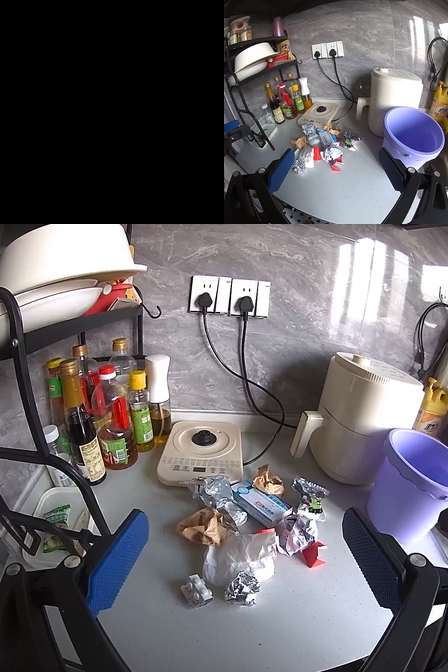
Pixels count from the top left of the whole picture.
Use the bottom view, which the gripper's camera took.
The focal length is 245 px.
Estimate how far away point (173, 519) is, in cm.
39.7
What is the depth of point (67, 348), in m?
0.42
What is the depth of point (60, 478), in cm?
37.0
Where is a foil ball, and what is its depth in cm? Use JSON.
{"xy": [243, 589], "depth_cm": 27.1}
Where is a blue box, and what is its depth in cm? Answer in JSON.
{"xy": [262, 506], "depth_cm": 40.4}
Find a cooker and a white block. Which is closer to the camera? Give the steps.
Cooker: pixel (201, 452), depth ≈ 51.7 cm
White block: pixel (197, 591), depth ≈ 27.2 cm
Compare the depths: 27.2 < 51.7
Closer to the camera: white block
